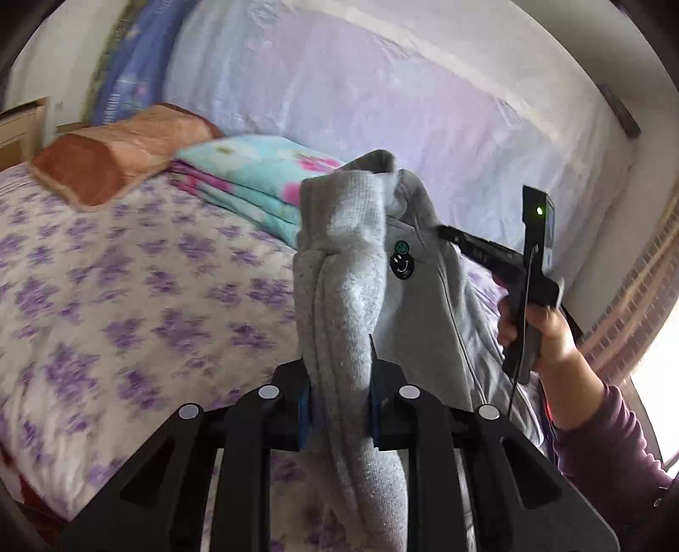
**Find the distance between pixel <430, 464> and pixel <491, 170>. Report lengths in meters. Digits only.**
0.941

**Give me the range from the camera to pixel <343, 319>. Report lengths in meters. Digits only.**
0.088

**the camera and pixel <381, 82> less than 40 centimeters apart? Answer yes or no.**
No

